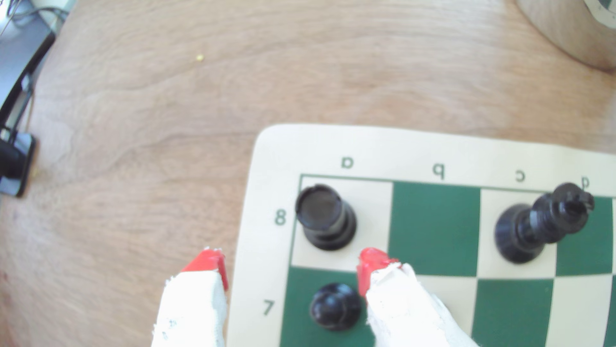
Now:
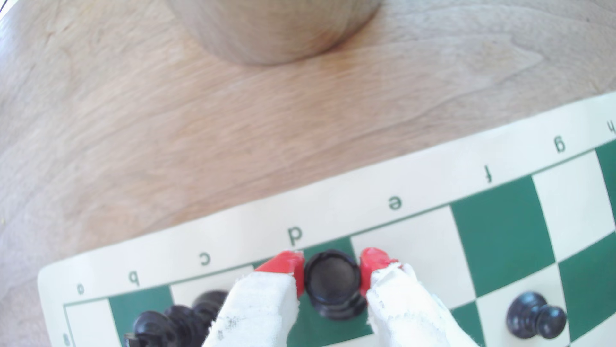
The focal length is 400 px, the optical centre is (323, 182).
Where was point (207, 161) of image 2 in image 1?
[531, 101]
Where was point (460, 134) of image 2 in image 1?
out of view
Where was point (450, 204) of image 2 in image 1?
out of view
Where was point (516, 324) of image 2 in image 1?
out of view
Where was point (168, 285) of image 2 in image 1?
[480, 189]
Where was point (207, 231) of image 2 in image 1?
[526, 154]
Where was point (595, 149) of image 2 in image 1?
out of view
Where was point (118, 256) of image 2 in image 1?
[424, 144]
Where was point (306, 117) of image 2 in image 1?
[595, 106]
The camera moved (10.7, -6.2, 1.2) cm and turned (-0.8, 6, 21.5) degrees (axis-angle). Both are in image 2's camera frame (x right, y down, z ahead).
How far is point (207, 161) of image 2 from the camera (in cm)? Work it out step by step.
Match in image 1: (531, 101)
Lens distortion: too large to triangulate
Estimated depth ≈ 15.5 cm
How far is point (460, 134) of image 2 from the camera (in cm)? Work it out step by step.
Match in image 1: out of view, so can't triangulate
Estimated depth ≈ 14.3 cm
